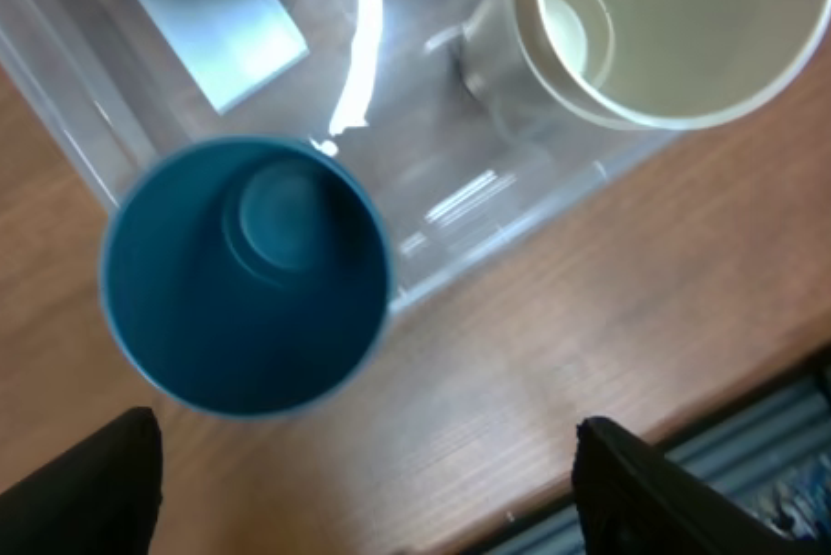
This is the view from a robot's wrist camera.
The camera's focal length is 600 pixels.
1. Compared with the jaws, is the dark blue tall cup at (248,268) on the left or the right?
left
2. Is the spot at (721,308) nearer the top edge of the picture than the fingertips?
yes
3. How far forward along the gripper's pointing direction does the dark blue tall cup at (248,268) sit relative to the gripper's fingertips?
9.8 inches
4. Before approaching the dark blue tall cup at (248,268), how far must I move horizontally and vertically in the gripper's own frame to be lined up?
left by 3.1 inches and down by 4.4 inches
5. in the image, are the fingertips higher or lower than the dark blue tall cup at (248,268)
lower
